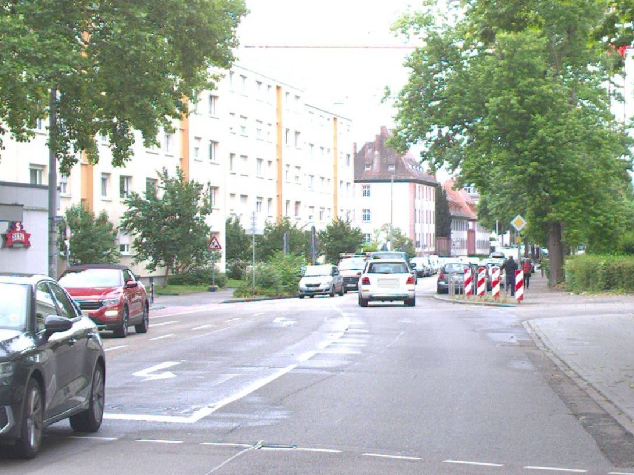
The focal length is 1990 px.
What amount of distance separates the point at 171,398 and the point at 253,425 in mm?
3775

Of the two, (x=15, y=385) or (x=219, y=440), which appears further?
(x=219, y=440)

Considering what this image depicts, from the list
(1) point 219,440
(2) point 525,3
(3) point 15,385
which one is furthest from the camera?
(2) point 525,3

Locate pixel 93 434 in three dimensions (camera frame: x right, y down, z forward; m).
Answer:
(-2.02, 1.77, 17.99)

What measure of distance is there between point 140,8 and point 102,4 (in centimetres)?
766

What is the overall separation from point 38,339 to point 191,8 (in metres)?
36.8

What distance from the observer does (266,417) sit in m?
20.8

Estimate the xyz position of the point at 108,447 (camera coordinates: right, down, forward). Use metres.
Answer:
(-1.79, 1.80, 17.11)

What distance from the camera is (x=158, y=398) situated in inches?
916

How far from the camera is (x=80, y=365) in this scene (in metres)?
16.2

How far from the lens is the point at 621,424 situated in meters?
21.2

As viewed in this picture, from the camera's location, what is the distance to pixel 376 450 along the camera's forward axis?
1729 centimetres

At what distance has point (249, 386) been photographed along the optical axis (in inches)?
1038

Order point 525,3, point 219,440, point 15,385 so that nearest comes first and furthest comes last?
point 15,385
point 219,440
point 525,3

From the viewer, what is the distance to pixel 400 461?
53.4ft

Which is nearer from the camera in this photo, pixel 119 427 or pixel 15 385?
pixel 15 385

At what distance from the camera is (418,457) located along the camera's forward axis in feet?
54.9

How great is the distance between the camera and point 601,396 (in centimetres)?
2539

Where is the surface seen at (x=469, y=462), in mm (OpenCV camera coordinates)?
(1266, 1862, 16501)

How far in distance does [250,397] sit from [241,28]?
108 feet

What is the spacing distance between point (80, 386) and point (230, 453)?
4.49ft

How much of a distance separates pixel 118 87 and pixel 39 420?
167ft
